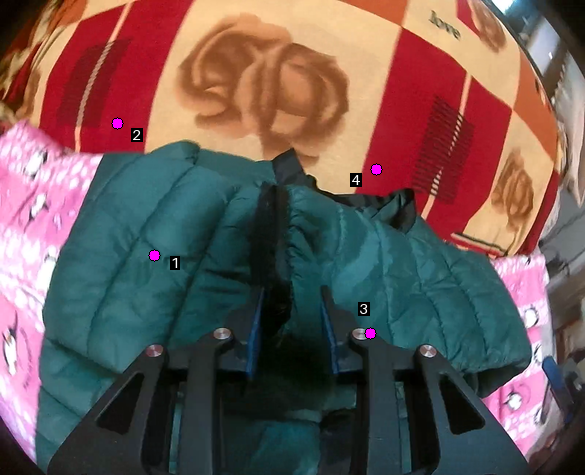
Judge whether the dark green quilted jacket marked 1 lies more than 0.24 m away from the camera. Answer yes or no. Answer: No.
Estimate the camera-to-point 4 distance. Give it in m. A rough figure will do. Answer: 0.25 m.
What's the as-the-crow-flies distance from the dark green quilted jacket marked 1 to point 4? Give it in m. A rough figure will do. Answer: 0.25 m.
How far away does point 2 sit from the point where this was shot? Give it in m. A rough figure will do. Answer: 0.19 m.
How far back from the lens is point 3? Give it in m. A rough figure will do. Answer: 0.08 m.
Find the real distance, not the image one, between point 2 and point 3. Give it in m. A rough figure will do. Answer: 0.33 m.
